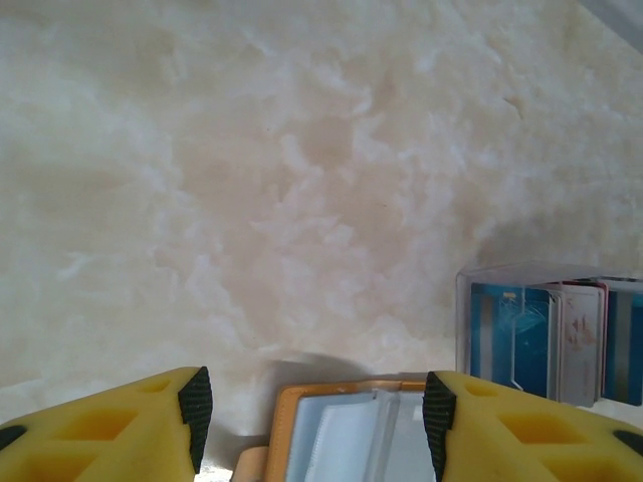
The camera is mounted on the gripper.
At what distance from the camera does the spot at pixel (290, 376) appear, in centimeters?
25.5cm

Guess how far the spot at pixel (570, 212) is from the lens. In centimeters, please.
36.3cm

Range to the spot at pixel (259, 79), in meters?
0.231m

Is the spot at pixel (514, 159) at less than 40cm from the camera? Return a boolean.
true

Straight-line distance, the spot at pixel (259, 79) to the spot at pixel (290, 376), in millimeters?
184mm

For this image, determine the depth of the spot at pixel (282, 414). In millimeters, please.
238mm

